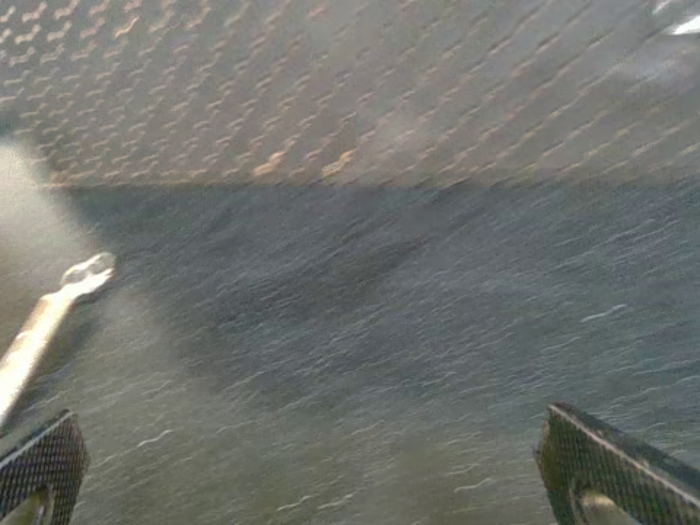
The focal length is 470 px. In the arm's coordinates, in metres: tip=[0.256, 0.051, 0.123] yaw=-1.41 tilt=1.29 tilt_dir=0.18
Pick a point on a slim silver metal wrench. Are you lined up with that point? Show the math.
Slim silver metal wrench: at (26, 358)
Going straight down, the gripper lands: below the picture
Error right in the picture ≈ -0.176 m
Error up in the picture ≈ 0.103 m
Picture right, in the arm's axes = (cos(yaw), sin(yaw)) = (cos(-1.41), sin(-1.41)) = (0.160, -0.987)
Picture up, in the arm's axes = (-sin(yaw), cos(yaw)) = (0.987, 0.160)
Move = error right × picture right + error up × picture up = -0.176 × (0.160, -0.987) + 0.103 × (0.987, 0.160) = (0.074, 0.190) m
Goal = tip + move = (0.256, 0.051) + (0.074, 0.190) = (0.330, 0.241) m
Distance to move = √(0.074² + 0.190²) = 0.204 m
Lined up (within 0.02 m)? 0.204 ≥ 0.02, so no
